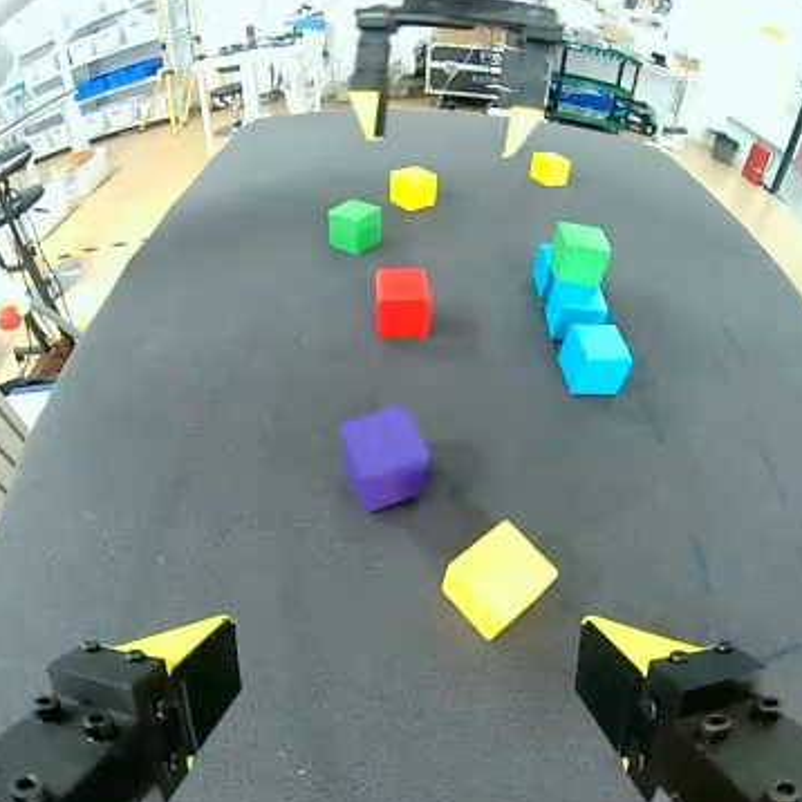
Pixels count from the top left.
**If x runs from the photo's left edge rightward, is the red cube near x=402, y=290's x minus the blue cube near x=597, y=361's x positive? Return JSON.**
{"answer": "no"}

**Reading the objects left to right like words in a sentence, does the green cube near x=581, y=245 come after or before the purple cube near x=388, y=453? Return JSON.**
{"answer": "after"}

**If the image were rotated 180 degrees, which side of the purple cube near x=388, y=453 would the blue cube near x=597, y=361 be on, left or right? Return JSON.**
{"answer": "left"}

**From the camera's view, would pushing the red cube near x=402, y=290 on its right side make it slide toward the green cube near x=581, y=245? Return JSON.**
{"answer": "no"}

